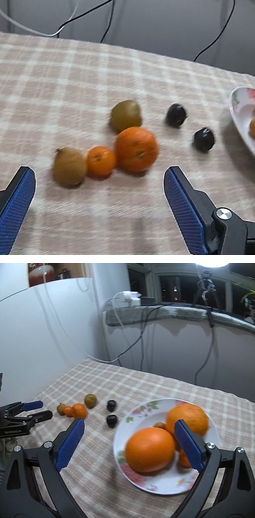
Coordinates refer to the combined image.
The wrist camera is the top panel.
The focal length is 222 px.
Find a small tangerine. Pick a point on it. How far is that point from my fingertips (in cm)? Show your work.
Where the fingertips would meet: at (99, 169), depth ≈ 13.1 cm
Small tangerine: at (100, 161), depth ≈ 17.0 cm
Ahead = object depth - fingertip depth = 17.0 - 13.1 = 3.9 cm
Right of the fingertips ≈ 0.1 cm
Down from the fingertips ≈ 0.4 cm
Straight-line distance = √(ahead² + right² + down²) = √(3.9² + 0.1² + 0.4²) = 3.9 cm
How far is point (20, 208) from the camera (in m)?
0.094
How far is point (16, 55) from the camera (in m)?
0.294
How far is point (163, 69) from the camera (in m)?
0.329
